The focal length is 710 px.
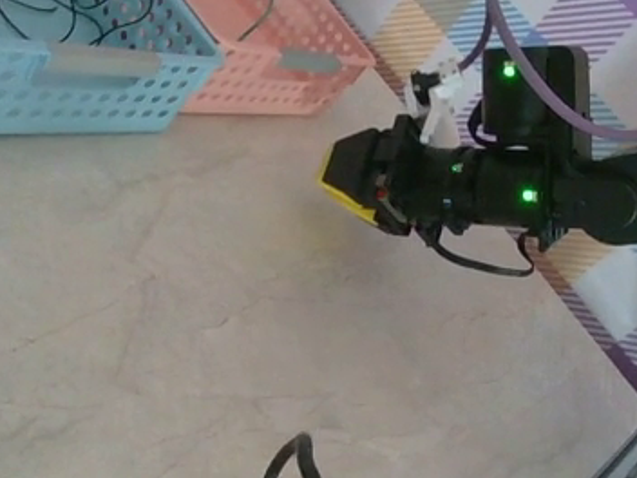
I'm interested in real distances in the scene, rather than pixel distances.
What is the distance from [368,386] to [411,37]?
598 millimetres

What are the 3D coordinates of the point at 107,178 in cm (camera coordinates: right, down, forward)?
(-14.5, -4.1, 50.6)

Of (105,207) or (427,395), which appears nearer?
(105,207)

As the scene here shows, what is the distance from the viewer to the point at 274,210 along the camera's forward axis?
0.588m

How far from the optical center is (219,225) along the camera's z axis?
1.767ft

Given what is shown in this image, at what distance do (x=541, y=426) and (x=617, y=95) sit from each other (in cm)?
41.1

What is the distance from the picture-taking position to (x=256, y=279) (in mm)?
519

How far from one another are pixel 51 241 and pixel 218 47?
0.201 metres

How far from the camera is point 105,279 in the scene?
44.4 cm

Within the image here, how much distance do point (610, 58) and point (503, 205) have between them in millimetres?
421

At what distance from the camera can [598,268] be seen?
82.2cm

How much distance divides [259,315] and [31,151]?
0.184m

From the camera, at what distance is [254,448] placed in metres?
0.419

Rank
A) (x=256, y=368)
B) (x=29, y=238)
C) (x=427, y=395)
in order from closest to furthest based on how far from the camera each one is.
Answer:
(x=29, y=238) → (x=256, y=368) → (x=427, y=395)

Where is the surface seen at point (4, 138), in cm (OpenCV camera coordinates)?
(-20.1, -6.4, 47.7)

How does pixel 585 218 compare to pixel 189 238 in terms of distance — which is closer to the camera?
pixel 585 218

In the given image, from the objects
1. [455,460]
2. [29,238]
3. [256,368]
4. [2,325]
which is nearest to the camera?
[2,325]

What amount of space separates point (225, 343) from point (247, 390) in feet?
0.116

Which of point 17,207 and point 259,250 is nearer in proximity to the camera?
point 17,207

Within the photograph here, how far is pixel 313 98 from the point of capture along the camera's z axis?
70.0 cm

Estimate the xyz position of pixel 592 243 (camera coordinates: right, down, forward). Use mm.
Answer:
(327, 5, 824)

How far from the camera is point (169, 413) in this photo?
40.4 centimetres

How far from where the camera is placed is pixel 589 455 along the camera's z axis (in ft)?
1.988
